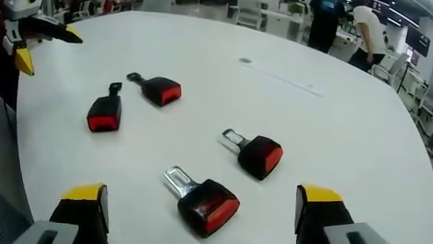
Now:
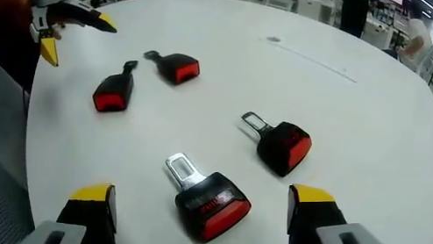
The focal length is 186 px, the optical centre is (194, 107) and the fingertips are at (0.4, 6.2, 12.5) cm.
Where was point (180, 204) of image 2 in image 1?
[182, 207]
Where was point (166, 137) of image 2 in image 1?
[157, 153]
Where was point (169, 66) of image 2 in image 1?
[154, 89]
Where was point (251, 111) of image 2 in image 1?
[230, 128]
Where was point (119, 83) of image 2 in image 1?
[109, 105]
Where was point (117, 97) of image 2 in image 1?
[109, 119]
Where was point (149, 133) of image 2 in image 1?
[143, 150]
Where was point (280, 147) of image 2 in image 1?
[258, 157]
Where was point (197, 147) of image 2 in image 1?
[186, 160]
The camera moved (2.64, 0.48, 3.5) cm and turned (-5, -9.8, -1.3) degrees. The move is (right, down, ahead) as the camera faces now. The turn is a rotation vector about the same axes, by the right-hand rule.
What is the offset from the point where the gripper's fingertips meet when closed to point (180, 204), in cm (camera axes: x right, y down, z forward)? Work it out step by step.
Same point in image 1: (182, 207)
Lens distortion: significant, but it mostly cancels in the depth
Without the rotation = (182, 207) rotated by (5, 9.8, 1.3) degrees = (212, 187)
Parallax in x = 212 - 180 = 32 px
Pixels from centre = 212 - 194 = 18 px
Depth = (focal length * move right - pixels from centre * move ahead) / parallax = (186 * 2.64 - 18 * 3.5) / 32 = (491.04 - 63) / 32 = 428.04 / 32 = 13.4 cm
Right of the camera ≈ -1.2 cm
Down from the camera ≈ 7.8 cm
From the fingertips = (right, down, depth) - fingertips = (-1.2, 7.8, 13.4) - (0.4, 6.2, 12.5) = (-1.6, 1.6, 0.9) cm
Would closing now pinch that exact spot? maybe
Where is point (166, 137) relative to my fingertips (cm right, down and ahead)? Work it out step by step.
Same point in image 1: (157, 153)
Lens distortion: small
Without the rotation = (157, 153) rotated by (5, 9.8, 1.3) degrees = (189, 135)
Parallax in x = 189 - 166 = 23 px
Pixels from centre = 189 - 194 = -5 px
Depth = (focal length * move right - pixels from centre * move ahead) / parallax = (186 * 2.64 - (-5) * 3.5) / 23 = (491.04 - (-17.5)) / 23 = 508.54 / 23 = 22.1 cm
Right of the camera ≈ -3.5 cm
Down from the camera ≈ 3.6 cm
From the fingertips = (right, down, depth) - fingertips = (-3.5, 3.6, 22.1) - (0.4, 6.2, 12.5) = (-3.9, -2.6, 9.6) cm
Would closing now pinch that exact spot? no
